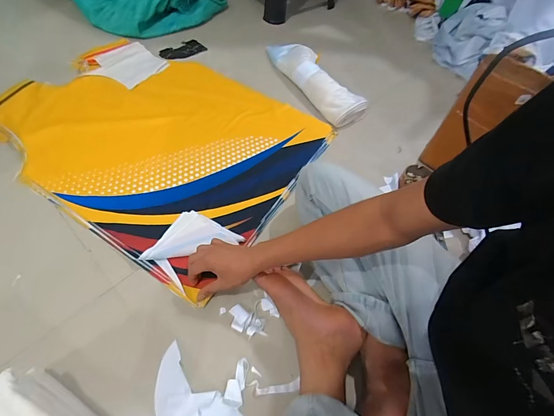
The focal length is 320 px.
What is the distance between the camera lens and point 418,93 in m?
1.174

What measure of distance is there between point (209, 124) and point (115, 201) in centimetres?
32.6

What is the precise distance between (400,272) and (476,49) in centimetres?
108.4

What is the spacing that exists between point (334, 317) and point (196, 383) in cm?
25.1

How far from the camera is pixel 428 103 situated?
3.811 ft

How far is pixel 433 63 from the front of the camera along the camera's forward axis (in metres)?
1.215

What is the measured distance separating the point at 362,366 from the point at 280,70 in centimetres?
88.6

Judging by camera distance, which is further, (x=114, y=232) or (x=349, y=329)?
(x=114, y=232)

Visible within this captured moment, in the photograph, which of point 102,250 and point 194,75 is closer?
point 102,250

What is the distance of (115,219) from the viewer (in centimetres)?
67.5

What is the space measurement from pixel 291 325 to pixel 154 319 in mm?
249

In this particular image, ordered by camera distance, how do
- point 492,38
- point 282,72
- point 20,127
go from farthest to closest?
1. point 492,38
2. point 282,72
3. point 20,127

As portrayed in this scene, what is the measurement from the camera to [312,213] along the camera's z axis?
625mm

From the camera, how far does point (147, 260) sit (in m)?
0.632

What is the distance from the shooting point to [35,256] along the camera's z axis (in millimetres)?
635

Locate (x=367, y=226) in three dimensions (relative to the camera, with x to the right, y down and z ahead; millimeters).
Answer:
(130, 26, 462)

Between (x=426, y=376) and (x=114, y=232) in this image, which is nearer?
(x=426, y=376)

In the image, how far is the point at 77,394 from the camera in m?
0.516

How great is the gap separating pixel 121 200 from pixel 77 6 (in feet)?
2.952

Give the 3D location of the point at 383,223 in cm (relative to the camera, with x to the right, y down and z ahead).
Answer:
(14.9, 2.1, 45.2)

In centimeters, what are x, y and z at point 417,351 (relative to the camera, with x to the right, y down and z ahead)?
(21.3, 21.5, 49.9)

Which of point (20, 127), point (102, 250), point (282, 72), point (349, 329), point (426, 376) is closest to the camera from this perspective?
point (426, 376)

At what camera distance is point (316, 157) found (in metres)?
0.846
